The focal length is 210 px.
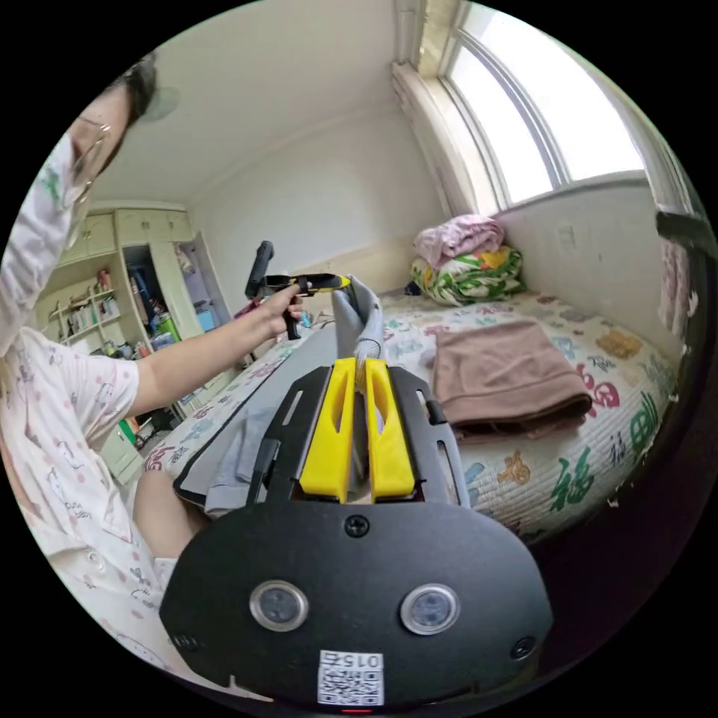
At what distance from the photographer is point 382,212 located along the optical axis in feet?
7.880

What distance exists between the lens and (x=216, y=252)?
285.5 cm

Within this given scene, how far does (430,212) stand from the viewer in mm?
2277

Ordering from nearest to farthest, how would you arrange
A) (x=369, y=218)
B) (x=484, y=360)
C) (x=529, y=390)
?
(x=529, y=390), (x=484, y=360), (x=369, y=218)

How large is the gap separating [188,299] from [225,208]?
5.401 feet

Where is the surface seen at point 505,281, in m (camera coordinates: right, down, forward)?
(1.143, -0.628, 1.298)

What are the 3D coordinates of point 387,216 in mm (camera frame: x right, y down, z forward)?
(436, -1973, 2413)

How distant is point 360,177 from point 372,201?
418 millimetres

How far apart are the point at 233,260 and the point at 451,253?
322.6 centimetres

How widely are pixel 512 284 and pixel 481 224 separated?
1.716ft

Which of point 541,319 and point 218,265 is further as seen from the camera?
point 218,265

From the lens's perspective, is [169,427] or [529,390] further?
[169,427]

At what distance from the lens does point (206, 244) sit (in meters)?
2.792

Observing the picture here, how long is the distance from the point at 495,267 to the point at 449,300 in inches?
18.22

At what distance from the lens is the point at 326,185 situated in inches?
92.44

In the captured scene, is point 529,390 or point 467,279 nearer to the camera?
point 529,390

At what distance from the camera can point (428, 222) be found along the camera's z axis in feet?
7.672

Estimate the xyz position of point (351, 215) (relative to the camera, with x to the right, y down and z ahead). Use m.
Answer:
(-0.044, -2.030, 2.486)

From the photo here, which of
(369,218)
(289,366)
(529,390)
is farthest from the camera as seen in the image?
(369,218)

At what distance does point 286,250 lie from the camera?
2785mm

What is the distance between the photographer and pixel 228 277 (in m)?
3.000

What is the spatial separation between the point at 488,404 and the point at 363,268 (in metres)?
2.723
